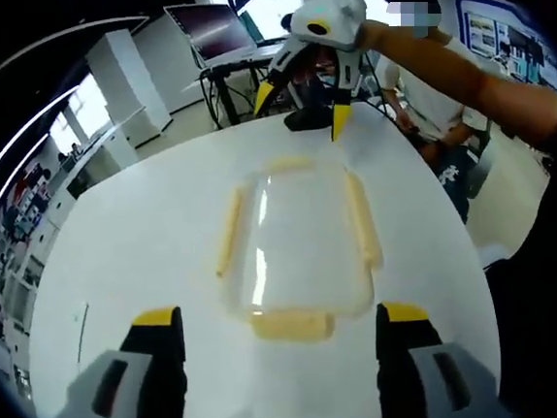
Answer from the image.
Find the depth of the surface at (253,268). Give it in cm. 20.2 centimetres
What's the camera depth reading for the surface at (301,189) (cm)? 25.8 centimetres
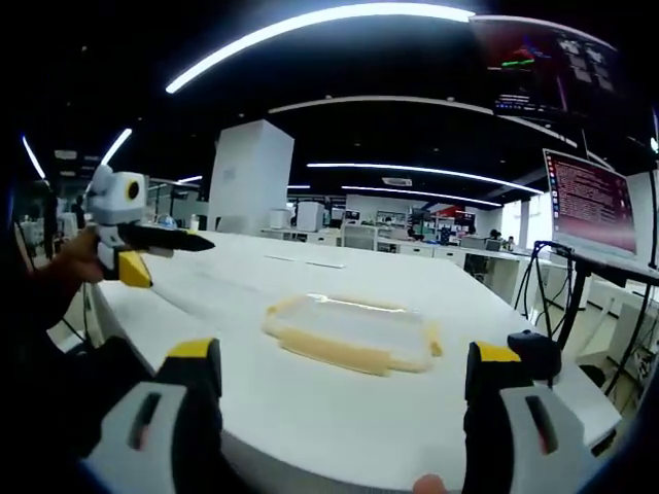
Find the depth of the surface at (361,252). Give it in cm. 110.4 centimetres
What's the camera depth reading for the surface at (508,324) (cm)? 27.3 centimetres
